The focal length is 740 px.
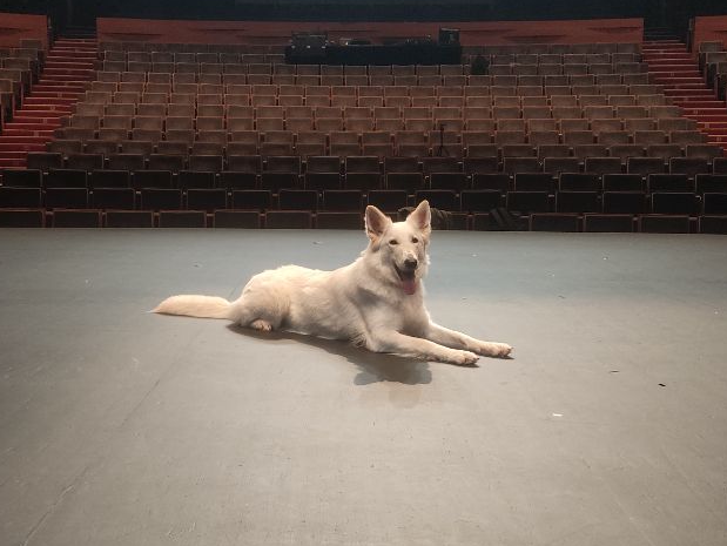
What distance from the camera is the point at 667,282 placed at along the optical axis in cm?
429

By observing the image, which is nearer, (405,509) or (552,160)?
(405,509)

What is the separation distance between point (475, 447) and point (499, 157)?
723 cm

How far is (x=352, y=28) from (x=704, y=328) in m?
12.2

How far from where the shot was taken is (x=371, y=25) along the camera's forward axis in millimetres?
14264

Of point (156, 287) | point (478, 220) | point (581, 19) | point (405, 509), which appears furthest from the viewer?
point (581, 19)

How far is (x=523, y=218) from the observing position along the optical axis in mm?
7571

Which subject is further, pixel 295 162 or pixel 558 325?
pixel 295 162

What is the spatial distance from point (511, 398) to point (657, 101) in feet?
31.2

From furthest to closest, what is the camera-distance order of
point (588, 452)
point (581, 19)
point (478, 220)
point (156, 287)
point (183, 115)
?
1. point (581, 19)
2. point (183, 115)
3. point (478, 220)
4. point (156, 287)
5. point (588, 452)

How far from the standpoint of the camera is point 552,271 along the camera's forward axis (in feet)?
15.2

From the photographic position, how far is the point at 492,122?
9.30 meters

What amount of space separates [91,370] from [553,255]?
3.95 m

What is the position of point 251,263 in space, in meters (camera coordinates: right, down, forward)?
(-0.73, -0.06, 4.75)

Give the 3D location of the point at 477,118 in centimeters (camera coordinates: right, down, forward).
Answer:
(146, -201, 972)

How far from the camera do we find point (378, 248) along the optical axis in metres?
2.49

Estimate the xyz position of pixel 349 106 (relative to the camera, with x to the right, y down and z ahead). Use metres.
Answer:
(-0.20, -2.26, 10.03)

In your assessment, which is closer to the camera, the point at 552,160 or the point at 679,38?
the point at 552,160

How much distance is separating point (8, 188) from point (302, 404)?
6356mm

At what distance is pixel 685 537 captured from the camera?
4.26 feet

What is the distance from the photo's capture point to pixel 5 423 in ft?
5.81

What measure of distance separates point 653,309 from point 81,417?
8.56 feet

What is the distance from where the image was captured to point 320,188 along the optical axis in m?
7.88
